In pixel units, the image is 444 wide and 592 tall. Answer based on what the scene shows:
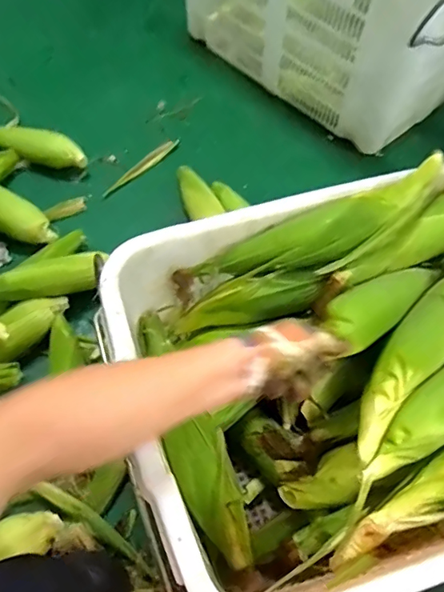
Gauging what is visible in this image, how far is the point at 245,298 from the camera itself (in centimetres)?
61.5

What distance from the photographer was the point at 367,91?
1003mm

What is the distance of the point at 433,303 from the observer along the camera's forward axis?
0.58 metres

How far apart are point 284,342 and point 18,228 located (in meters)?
0.61

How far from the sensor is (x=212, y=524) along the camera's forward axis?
0.55 meters

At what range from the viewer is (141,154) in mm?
1076

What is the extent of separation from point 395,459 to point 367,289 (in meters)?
0.20

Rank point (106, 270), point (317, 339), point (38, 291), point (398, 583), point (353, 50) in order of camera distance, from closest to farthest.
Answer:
point (398, 583), point (317, 339), point (106, 270), point (38, 291), point (353, 50)

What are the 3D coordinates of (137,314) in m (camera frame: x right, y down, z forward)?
(-0.109, 0.025, 0.632)

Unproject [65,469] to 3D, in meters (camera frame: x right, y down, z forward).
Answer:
(-0.111, 0.123, 0.336)

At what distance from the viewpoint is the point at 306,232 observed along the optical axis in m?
0.60

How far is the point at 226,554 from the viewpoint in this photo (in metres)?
0.56

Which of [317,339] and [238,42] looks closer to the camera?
[317,339]

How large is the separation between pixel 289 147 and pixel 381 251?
0.59 metres

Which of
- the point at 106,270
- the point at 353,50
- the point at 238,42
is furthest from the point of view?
the point at 238,42

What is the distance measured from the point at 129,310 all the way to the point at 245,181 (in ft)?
1.86

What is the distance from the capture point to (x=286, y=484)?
584 millimetres

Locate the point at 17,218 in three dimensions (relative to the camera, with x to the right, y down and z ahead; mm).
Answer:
(-358, -132, 870)

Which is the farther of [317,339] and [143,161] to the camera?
[143,161]

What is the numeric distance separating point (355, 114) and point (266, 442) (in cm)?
73.0

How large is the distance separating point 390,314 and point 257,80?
0.81 meters

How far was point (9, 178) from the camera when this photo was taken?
1.00m
